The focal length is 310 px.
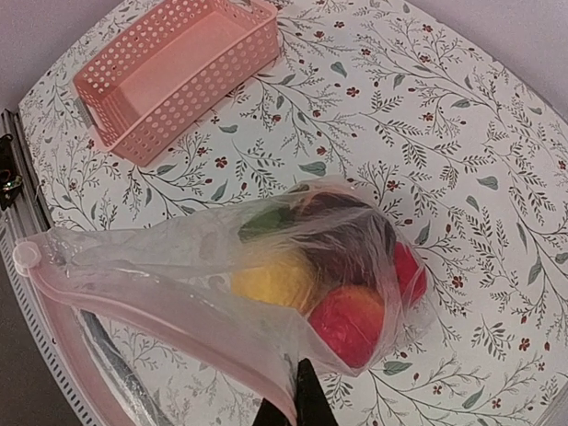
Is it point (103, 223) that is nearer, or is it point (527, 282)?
point (527, 282)

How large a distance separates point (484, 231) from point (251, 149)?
310 millimetres

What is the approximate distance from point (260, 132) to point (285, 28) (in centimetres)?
20.0

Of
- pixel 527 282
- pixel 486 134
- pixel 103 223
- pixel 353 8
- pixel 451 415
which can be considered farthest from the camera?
pixel 353 8

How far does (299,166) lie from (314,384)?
322 millimetres

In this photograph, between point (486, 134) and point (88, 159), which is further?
point (88, 159)

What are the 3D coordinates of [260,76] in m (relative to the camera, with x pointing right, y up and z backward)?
(-0.035, 0.198, -0.428)

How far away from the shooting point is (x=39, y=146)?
0.483m

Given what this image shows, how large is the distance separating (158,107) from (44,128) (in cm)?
36.9

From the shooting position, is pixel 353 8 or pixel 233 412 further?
pixel 353 8

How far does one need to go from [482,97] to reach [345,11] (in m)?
0.262

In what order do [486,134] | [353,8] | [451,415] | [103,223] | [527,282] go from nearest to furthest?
1. [451,415]
2. [527,282]
3. [486,134]
4. [103,223]
5. [353,8]

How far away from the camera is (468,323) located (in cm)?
30.0

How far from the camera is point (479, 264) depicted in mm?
315

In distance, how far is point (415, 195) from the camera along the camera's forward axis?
34.9 centimetres

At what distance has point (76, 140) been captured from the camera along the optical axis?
46.3 cm

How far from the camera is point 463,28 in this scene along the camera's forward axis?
0.400 metres

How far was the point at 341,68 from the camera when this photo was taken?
0.411 m

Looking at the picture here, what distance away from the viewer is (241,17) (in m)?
0.434

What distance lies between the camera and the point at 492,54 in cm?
39.2

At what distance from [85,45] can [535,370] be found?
3.272 feet

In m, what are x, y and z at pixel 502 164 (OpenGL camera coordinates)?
(0.285, 0.063, -0.339)

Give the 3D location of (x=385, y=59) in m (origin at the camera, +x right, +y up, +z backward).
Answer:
(0.148, 0.225, -0.405)
